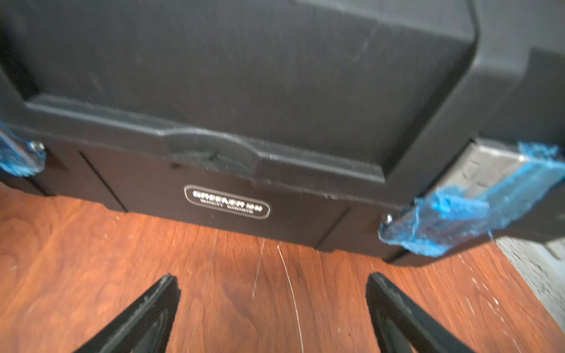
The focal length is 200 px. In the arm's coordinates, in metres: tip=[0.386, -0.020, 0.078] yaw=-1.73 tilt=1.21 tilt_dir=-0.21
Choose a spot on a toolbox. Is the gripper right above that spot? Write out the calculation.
Toolbox: pixel (275, 76)
Going straight down, the gripper lands at: (262, 314)
Gap right in the picture ≈ -0.012 m (measured parallel to the ground, though from here the point appears right of the landing spot)
Gap up in the picture ≈ 0.050 m
Picture right, in the arm's axes = (cos(yaw), sin(yaw)) = (cos(-1.73), sin(-1.73)) = (-0.159, -0.987)
Picture up, in the arm's axes = (-sin(yaw), cos(yaw)) = (0.987, -0.159)
Move = gap right * picture right + gap up * picture up = -0.012 * (-0.159, -0.987) + 0.050 * (0.987, -0.159) = (0.051, 0.004) m
New position = tip + move = (0.386, -0.020) + (0.051, 0.004) = (0.437, -0.016) m
Length of the move = sqrt(0.051^2 + 0.004^2) = 0.051 m
Lined up (within 0.02 m)? 0.051 >= 0.02, so no
